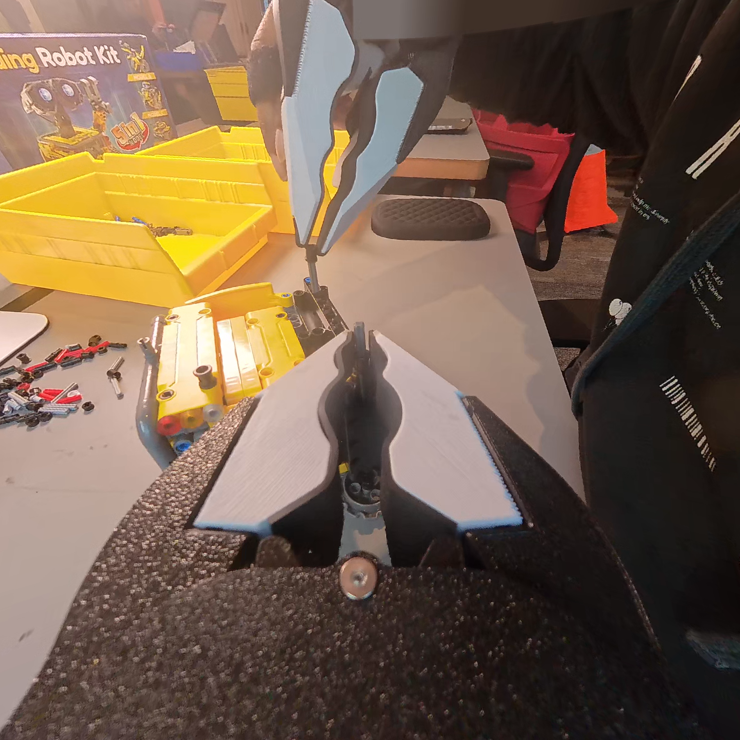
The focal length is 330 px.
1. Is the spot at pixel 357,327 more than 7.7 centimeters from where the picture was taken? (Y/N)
Y
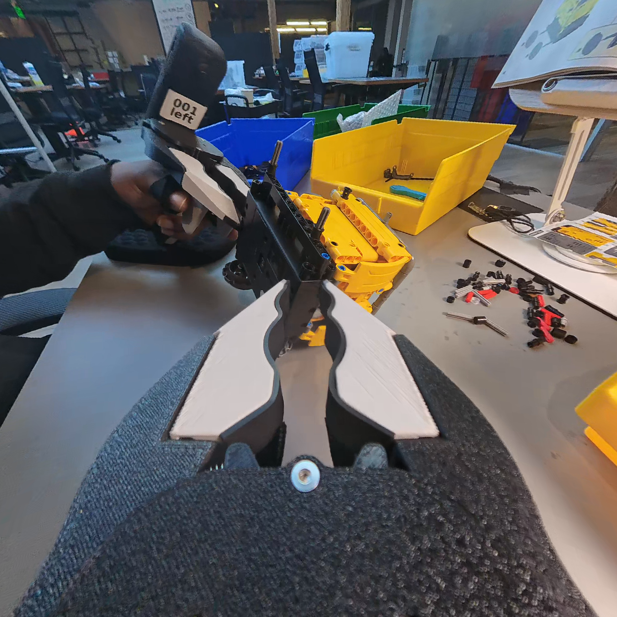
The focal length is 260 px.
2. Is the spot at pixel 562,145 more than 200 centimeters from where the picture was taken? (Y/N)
Y
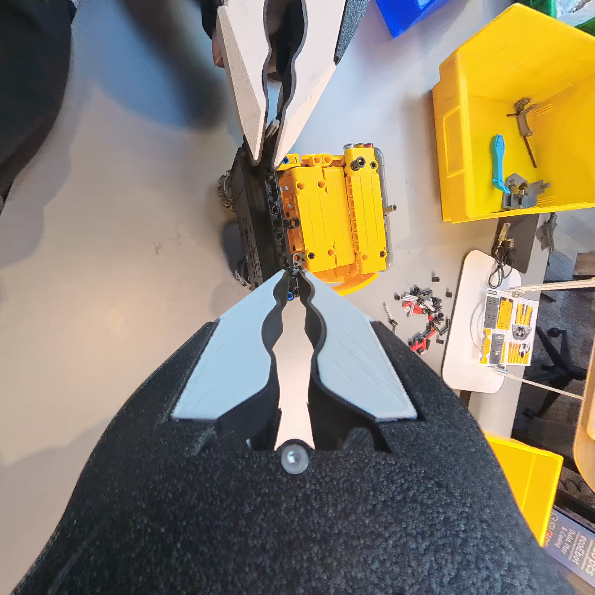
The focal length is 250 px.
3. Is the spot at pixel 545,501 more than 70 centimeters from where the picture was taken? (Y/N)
N
